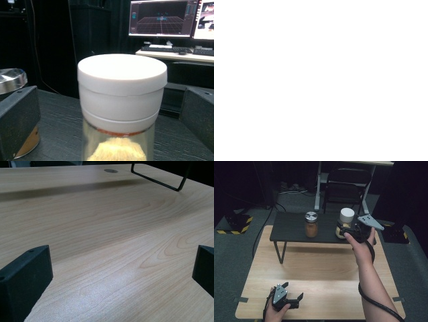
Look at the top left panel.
Please report the distance between the lens and pixel column 147, row 118.
0.089 m
Tell which is farther away: the monitors at column 185, row 18 or the white lid at column 122, row 87.
the monitors
Who's closer to the camera, pixel column 128, row 100 or pixel column 89, row 10?
pixel column 128, row 100
